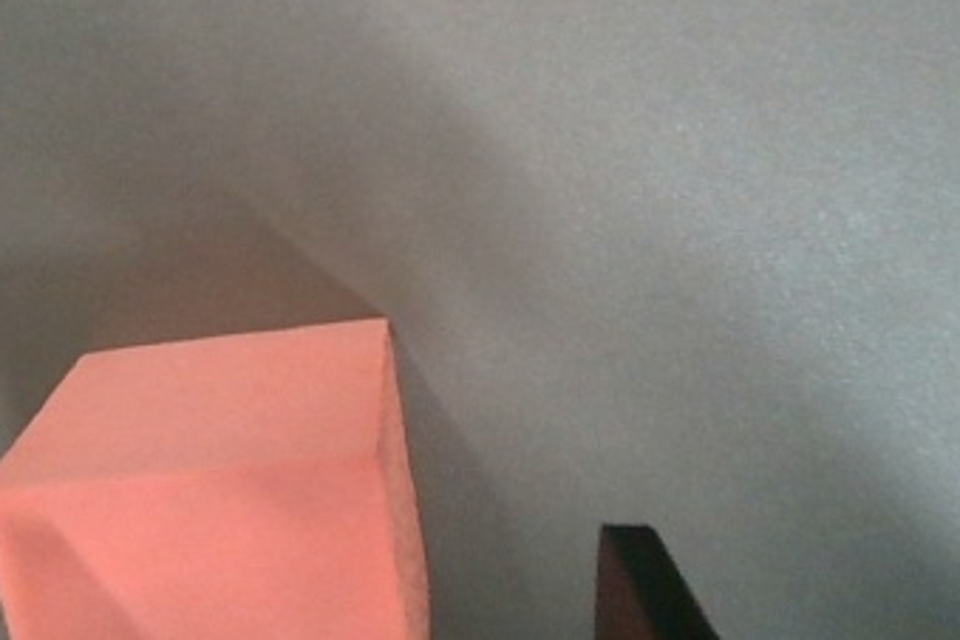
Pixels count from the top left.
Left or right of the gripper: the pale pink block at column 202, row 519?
left
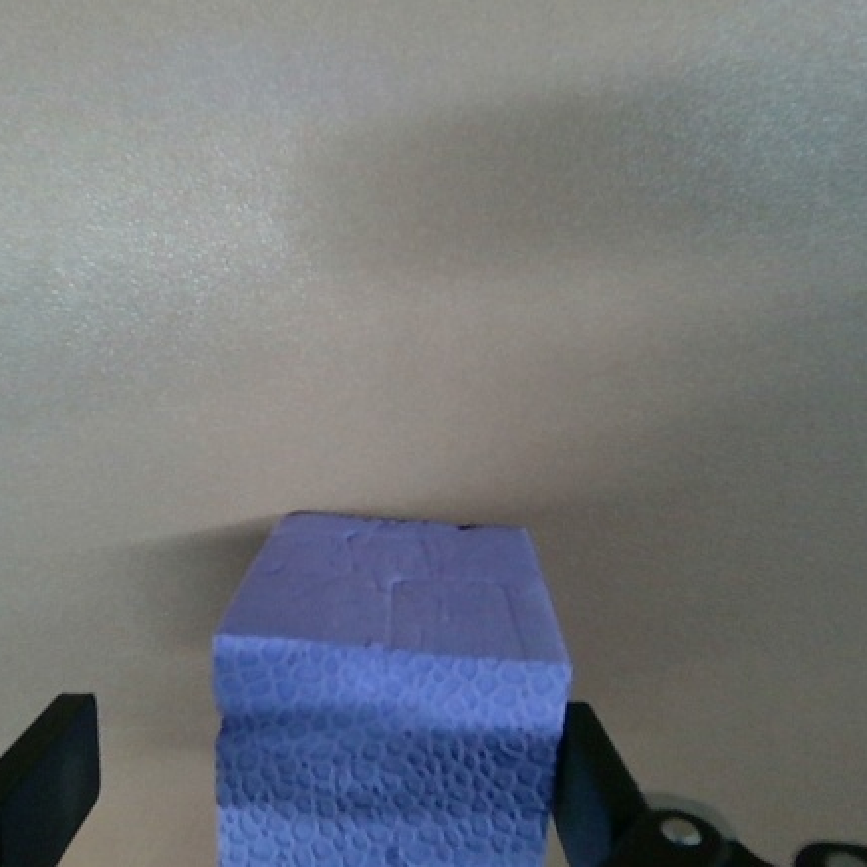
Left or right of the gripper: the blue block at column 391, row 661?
right
